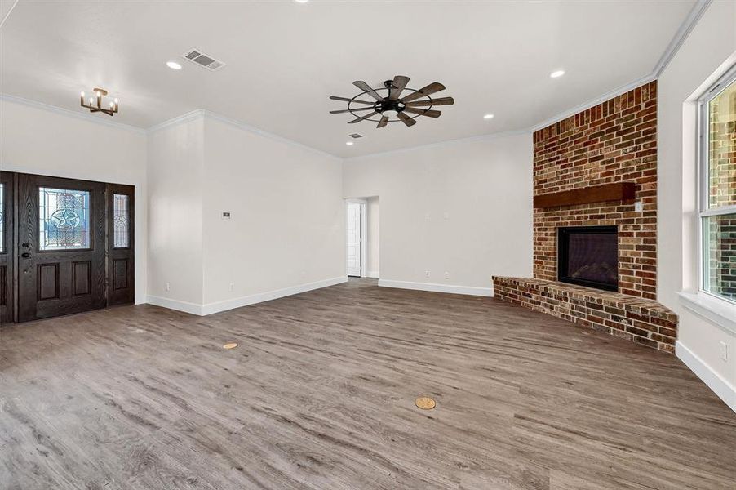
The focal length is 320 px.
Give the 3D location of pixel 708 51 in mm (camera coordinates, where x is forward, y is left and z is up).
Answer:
(2488, -2640, 1502)

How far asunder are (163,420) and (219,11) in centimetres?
304

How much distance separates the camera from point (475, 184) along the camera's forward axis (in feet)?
20.1

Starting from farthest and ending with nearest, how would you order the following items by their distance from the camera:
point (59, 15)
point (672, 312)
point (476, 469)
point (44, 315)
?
point (44, 315) → point (672, 312) → point (59, 15) → point (476, 469)

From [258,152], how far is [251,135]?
277 millimetres

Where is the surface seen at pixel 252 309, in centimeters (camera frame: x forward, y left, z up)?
(505, 182, -101)

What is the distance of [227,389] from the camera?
8.07ft

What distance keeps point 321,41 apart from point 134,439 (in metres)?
3.36

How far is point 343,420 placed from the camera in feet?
6.73

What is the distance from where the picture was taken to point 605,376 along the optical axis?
2.64 meters

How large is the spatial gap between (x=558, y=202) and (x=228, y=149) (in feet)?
17.0

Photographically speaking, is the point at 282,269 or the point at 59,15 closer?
the point at 59,15

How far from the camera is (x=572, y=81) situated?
12.5 ft

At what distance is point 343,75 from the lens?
11.8 feet

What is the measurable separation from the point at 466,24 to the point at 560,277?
4052mm

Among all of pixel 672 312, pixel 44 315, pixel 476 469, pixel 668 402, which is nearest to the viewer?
pixel 476 469

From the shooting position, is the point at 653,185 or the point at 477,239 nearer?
the point at 653,185

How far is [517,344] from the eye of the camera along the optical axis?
341 centimetres

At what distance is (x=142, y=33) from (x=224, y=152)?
2.17 meters

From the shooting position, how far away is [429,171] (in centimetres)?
659

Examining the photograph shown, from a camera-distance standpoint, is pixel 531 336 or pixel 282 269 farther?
pixel 282 269

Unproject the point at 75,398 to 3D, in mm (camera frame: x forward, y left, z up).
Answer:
(2340, 2132, -1121)

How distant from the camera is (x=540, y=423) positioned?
6.57ft
